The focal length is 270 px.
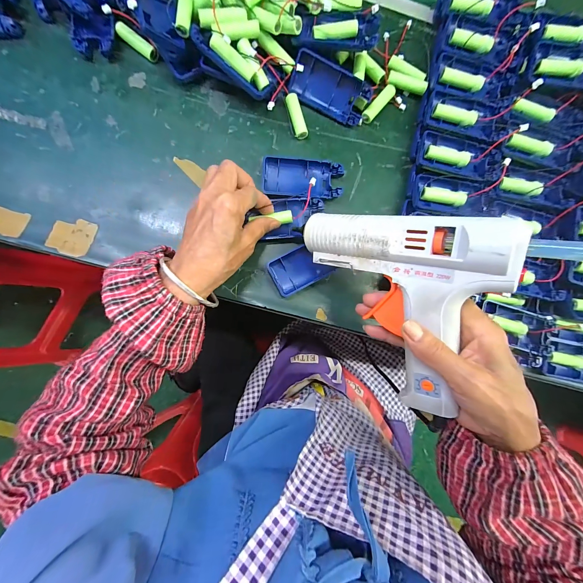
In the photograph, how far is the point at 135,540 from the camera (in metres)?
0.198

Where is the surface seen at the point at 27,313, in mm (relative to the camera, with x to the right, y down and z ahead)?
(-999, 81, 1020)

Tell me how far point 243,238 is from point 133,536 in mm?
248

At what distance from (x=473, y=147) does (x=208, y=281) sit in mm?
342

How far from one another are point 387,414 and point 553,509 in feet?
0.981

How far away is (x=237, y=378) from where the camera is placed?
0.577 m

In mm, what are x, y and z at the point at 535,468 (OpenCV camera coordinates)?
(175, 127, 194)

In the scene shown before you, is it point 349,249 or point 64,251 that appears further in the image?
point 64,251

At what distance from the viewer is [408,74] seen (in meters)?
0.333

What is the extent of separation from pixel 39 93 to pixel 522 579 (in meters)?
0.672

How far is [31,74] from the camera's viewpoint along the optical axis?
0.991ft

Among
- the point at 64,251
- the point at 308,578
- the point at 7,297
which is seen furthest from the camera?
the point at 7,297

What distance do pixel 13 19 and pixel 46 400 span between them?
1.337ft

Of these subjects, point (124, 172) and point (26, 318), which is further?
point (26, 318)

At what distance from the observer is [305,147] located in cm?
32.8

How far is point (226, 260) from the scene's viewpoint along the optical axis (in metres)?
0.237

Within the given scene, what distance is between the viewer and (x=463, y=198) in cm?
31.1

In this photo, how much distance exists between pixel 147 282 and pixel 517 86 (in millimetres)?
468

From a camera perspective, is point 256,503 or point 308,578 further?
point 256,503

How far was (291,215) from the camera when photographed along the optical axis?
30.9 cm

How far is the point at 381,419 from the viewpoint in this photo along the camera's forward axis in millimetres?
471

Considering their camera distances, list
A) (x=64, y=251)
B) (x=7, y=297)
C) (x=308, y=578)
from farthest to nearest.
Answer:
1. (x=7, y=297)
2. (x=64, y=251)
3. (x=308, y=578)

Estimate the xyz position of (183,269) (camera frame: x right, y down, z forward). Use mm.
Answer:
(-92, -19, 230)
